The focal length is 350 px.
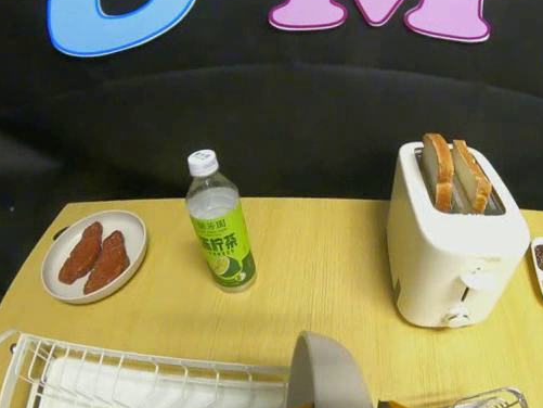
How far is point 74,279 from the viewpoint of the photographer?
20.01 inches

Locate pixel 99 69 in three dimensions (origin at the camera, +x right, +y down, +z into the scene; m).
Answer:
(-0.322, -0.286, 0.541)

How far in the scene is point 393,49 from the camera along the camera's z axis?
0.50 metres

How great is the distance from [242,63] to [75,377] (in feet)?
1.86

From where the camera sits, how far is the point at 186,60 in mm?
535

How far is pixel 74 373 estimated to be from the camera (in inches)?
14.47

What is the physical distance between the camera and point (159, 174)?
68.9 cm

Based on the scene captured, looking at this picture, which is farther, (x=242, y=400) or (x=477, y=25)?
(x=477, y=25)

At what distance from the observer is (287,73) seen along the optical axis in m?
0.55

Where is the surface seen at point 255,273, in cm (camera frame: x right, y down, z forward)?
(-2.4, 10.7, 47.2)

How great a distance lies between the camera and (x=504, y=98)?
0.53 metres

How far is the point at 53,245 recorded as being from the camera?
22.28 inches

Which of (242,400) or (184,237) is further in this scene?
(184,237)

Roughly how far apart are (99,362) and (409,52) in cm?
68.4

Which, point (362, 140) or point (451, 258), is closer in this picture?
point (451, 258)

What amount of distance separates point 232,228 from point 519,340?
0.39 m

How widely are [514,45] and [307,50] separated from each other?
358 millimetres

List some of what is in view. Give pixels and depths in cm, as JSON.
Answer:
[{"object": "table", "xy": [324, 264], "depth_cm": 49.1}, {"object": "toaster", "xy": [452, 247], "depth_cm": 29.1}, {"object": "bottle", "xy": [220, 226], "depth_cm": 39.0}]
